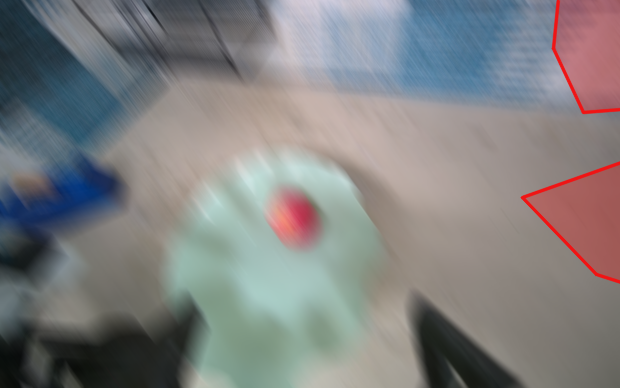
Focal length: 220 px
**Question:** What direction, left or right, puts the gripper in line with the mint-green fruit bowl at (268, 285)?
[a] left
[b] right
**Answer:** [a] left

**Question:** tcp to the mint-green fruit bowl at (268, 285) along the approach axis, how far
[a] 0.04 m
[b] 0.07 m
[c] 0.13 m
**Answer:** [c] 0.13 m

